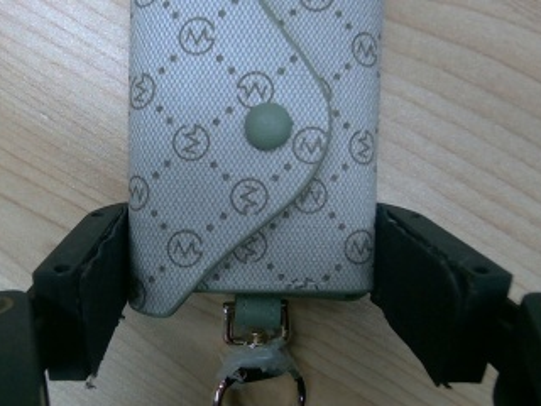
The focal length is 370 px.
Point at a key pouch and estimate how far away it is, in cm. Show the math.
Position in the image: (252, 144)
Opposite edges: (131, 158), (374, 158)
Size in the image = 374 - 131 = 243 px
Actual size ≈ 5.1 cm
Distance = focal length · actual size / size in the image = 370 · 5.1 / 243 = 7.8 cm
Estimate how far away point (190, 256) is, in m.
0.07
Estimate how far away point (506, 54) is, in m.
0.11
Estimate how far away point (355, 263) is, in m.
0.08
